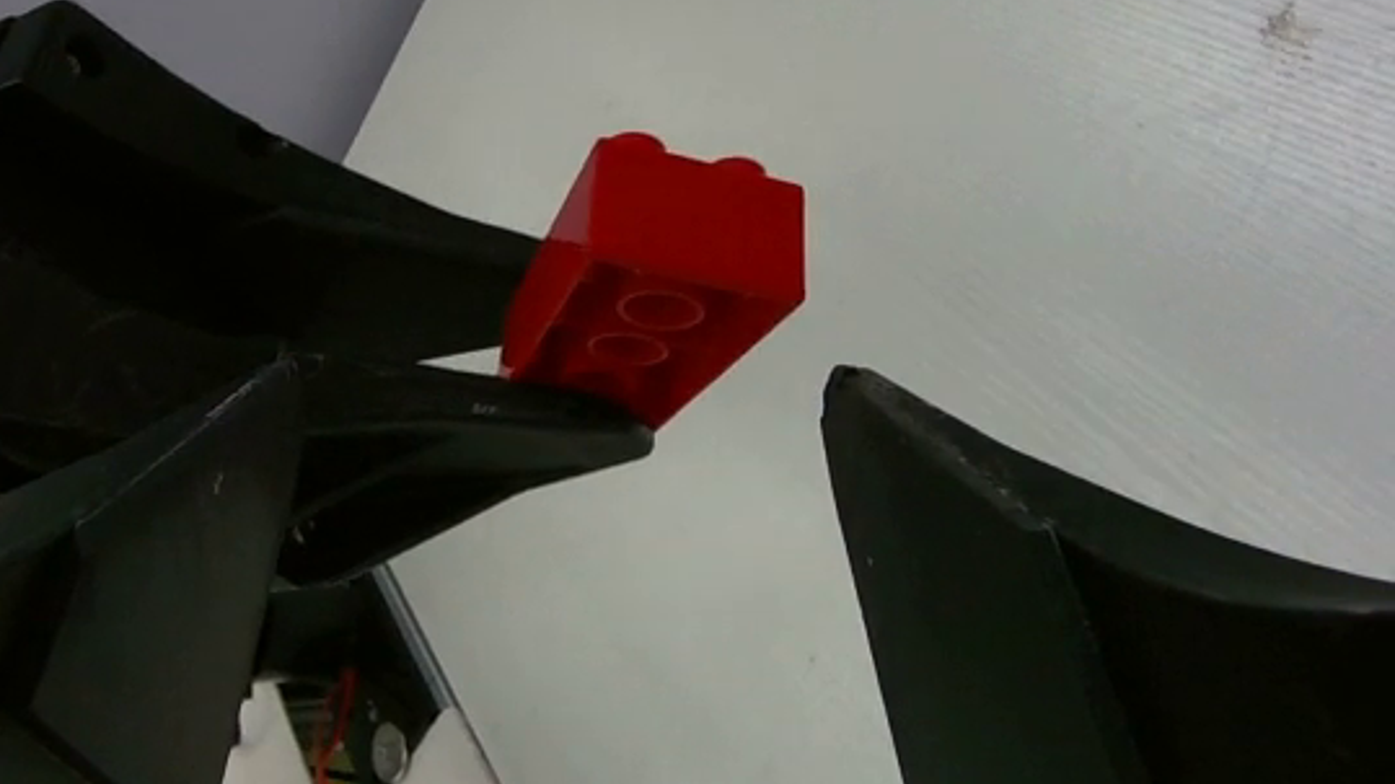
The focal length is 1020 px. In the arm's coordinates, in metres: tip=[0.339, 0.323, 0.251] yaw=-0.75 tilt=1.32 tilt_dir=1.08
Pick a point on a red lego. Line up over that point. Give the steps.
Red lego: pixel (666, 267)
Spot straight below the gripper: (1142, 505)
Offset right in the picture ≈ 0.023 m (measured in the arm's xy plane; from this camera angle, the point appears left of the landing spot)
Offset up in the picture ≈ 0.012 m
Picture right, in the arm's axes = (cos(yaw), sin(yaw)) = (cos(-0.75), sin(-0.75)) = (0.732, -0.682)
Picture up, in the arm's axes = (-sin(yaw), cos(yaw)) = (0.682, 0.732)
Move = offset right · picture right + offset up · picture up = 0.023 · (0.732, -0.682) + 0.012 · (0.682, 0.732) = (0.025, -0.007) m
Target = tip + move = (0.339, 0.323) + (0.025, -0.007) = (0.364, 0.316) m
Distance to move = √(0.025² + (-0.007)²) = 0.026 m
Lined up to begin with (within 0.02 m)? 0.026 ≥ 0.02, so no
